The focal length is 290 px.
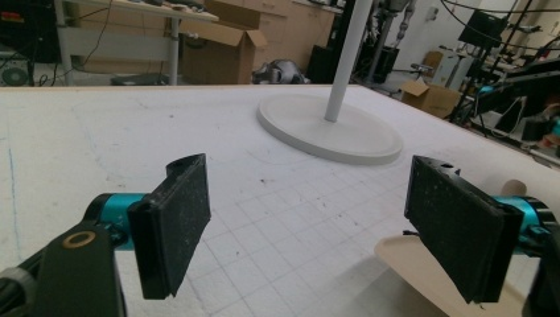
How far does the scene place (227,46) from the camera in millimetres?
2202

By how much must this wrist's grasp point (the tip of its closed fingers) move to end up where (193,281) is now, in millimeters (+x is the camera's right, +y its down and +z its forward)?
(-59, 63, 49)

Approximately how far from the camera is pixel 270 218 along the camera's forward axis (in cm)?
22.2

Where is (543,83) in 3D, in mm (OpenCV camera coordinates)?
(268, -76, 289)

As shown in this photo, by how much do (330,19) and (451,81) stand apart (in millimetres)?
1615

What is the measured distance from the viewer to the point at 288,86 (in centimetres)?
57.8

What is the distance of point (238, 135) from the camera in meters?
0.34

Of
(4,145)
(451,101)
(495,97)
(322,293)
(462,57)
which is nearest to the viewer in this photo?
(322,293)

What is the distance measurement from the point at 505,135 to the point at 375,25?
74.17 inches

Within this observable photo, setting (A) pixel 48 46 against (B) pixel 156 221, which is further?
(A) pixel 48 46

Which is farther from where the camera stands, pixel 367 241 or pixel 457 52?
pixel 457 52

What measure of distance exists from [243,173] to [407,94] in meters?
2.90

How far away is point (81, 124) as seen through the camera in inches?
11.23

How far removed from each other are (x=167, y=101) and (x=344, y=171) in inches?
9.75

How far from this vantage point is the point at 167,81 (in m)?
2.16

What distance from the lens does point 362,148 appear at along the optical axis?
35.1 cm

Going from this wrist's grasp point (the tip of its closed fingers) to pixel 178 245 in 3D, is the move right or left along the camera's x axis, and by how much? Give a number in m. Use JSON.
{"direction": "left", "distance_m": 0.036}

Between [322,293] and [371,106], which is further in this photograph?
[371,106]

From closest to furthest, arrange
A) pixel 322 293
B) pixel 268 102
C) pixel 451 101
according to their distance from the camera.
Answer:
pixel 322 293 < pixel 268 102 < pixel 451 101

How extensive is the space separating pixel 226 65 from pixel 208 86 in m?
1.95

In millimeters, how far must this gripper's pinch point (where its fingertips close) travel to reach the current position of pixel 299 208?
133

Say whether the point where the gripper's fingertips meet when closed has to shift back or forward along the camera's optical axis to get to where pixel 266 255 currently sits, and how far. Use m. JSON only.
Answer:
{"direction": "forward", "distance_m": 0.076}

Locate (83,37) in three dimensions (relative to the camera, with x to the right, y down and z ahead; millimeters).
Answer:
(-1092, -674, 1581)

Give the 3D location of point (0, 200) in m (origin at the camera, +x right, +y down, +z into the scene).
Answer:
(-0.180, 0.027, 0.184)

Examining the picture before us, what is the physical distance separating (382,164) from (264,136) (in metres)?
0.15

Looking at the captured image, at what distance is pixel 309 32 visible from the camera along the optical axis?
3222 millimetres

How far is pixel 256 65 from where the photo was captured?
9.444 feet
